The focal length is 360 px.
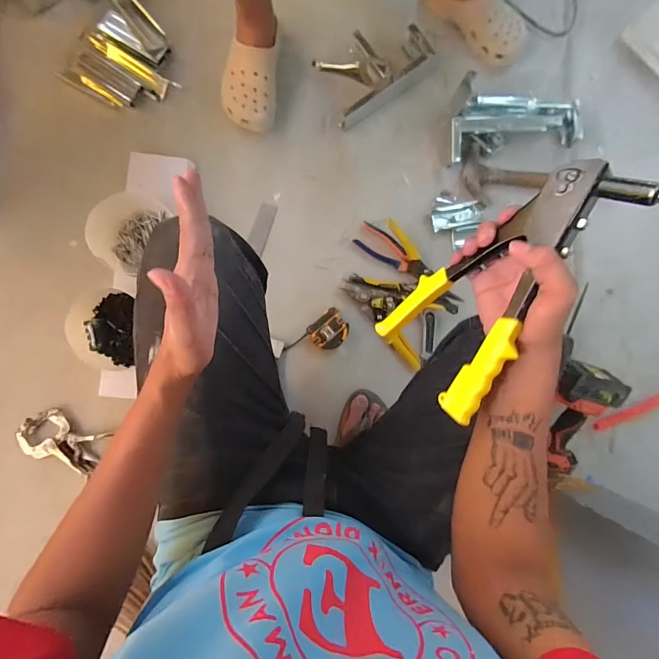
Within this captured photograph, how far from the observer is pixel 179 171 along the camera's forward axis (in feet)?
2.407

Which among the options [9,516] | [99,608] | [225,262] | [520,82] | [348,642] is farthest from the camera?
[520,82]

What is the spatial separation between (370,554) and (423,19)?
101.7cm

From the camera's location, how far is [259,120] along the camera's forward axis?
72.0 cm

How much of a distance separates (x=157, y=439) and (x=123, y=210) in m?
0.531

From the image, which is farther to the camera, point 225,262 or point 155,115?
point 155,115

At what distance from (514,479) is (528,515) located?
3.3cm

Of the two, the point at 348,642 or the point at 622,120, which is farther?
the point at 622,120

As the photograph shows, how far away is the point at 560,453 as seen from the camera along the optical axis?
0.716 meters

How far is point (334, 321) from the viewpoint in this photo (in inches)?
28.55

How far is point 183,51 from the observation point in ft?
2.423

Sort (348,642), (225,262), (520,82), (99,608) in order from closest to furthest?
1. (348,642)
2. (99,608)
3. (225,262)
4. (520,82)

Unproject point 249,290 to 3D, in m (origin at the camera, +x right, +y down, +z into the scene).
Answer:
(-0.097, -0.047, 0.436)

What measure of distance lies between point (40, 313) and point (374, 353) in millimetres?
680

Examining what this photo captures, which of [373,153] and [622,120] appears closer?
[373,153]

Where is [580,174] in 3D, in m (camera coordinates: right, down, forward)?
(0.212, -0.131, 0.306)

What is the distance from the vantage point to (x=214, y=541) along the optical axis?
365 millimetres

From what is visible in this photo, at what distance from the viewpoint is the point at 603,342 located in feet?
2.782

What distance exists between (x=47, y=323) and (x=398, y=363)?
2.355ft

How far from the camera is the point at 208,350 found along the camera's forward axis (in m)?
0.343

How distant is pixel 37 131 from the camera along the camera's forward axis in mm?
714

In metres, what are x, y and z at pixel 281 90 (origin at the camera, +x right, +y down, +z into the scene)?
(-0.098, -0.495, 0.749)

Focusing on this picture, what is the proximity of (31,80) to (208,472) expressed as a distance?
84.2cm
